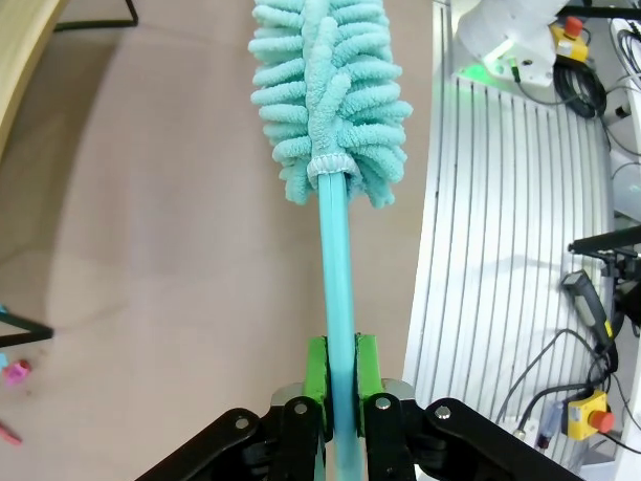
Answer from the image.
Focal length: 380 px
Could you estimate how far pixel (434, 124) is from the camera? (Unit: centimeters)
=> 60.0 cm
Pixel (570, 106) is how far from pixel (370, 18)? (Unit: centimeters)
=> 76.7 cm
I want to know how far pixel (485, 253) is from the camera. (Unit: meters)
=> 0.581 m
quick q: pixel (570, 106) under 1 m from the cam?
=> yes
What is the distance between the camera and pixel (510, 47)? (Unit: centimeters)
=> 55.8 cm
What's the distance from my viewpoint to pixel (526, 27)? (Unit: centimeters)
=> 50.6 cm
